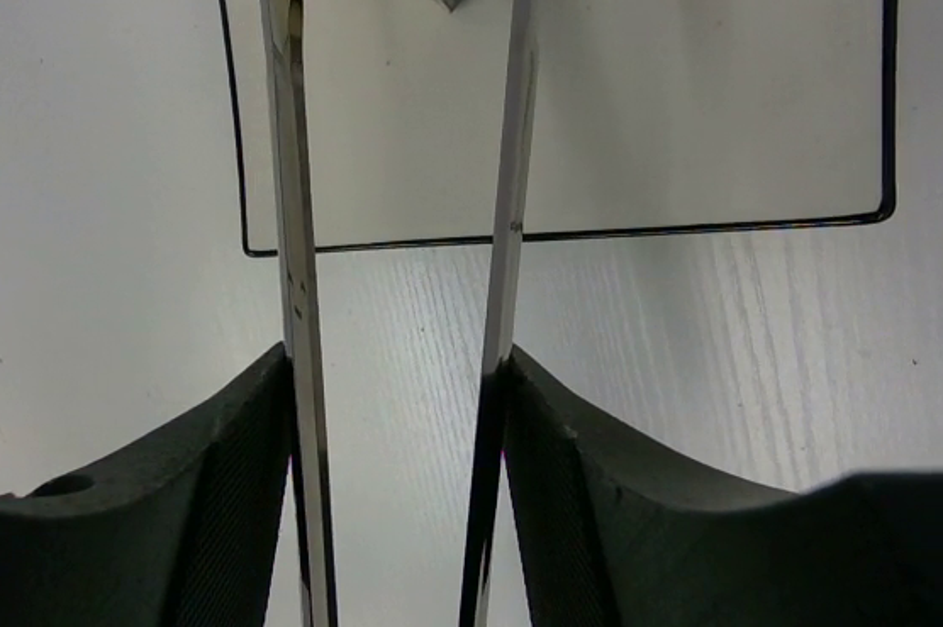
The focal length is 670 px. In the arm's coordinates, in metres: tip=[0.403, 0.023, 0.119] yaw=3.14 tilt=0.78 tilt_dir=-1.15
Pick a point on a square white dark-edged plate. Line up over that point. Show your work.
Square white dark-edged plate: at (677, 61)
Spot straight below the gripper: (506, 277)
Gap right in the picture ≈ 0.056 m
Gap up in the picture ≈ 0.073 m
Picture right, in the arm's axes = (cos(yaw), sin(yaw)) = (cos(3.14), sin(3.14)) = (-1.000, 0.002)
Picture up, in the arm's axes = (-sin(yaw), cos(yaw)) = (-0.002, -1.000)
Move = gap right × picture right + gap up × picture up = 0.056 × (-1.000, 0.002) + 0.073 × (-0.002, -1.000) = (-0.056, -0.073) m
Target = tip + move = (0.403, 0.023) + (-0.056, -0.073) = (0.347, -0.050) m
Distance to move = √((-0.056)² + (-0.073)²) = 0.092 m
Already lined up (within 0.02 m)? 0.092 ≥ 0.02, so no
